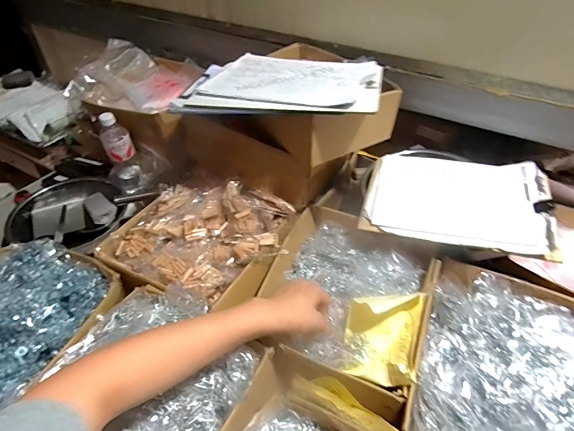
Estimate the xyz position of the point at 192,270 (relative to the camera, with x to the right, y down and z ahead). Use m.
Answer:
(-0.164, 0.095, 0.638)

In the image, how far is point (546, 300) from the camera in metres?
0.596

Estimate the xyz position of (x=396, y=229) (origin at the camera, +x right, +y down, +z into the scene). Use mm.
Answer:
(196, 25, 661)

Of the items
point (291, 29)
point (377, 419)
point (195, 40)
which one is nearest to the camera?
point (377, 419)

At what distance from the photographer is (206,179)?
0.803m

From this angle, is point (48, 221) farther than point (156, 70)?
No

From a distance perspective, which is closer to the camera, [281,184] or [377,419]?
[377,419]

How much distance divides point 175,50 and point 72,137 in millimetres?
433

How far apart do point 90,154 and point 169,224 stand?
18.69 inches

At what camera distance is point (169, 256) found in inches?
25.91

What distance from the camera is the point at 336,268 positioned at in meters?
0.710

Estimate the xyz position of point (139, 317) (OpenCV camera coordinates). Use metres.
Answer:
(-0.216, 0.150, 0.539)

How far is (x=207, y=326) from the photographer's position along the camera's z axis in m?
0.441

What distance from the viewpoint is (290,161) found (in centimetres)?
71.6

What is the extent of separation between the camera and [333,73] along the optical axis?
70.3cm

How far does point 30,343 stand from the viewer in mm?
552

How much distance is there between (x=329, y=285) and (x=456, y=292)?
0.213 meters

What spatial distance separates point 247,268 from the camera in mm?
647

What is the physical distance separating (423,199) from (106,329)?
1.912 feet

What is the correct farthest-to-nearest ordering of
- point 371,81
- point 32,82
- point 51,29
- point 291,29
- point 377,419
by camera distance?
point 32,82
point 51,29
point 291,29
point 371,81
point 377,419

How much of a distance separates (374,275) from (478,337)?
0.185 meters

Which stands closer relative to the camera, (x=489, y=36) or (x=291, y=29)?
(x=489, y=36)

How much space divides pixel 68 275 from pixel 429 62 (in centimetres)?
76.7
